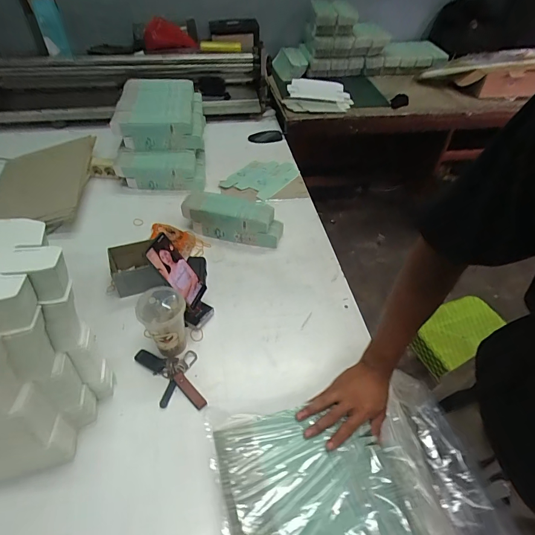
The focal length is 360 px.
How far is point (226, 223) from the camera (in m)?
0.943
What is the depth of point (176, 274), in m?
0.727
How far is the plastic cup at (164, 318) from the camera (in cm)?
70.4
